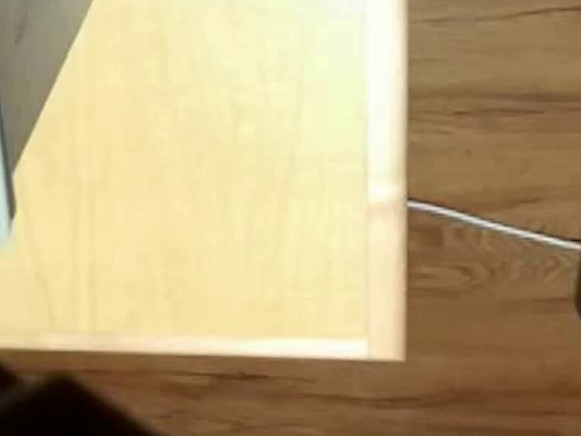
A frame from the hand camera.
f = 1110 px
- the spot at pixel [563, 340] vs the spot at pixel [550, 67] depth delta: 0.26 metres
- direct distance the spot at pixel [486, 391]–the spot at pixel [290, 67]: 1.28 metres
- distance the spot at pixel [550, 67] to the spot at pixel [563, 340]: 0.47 metres
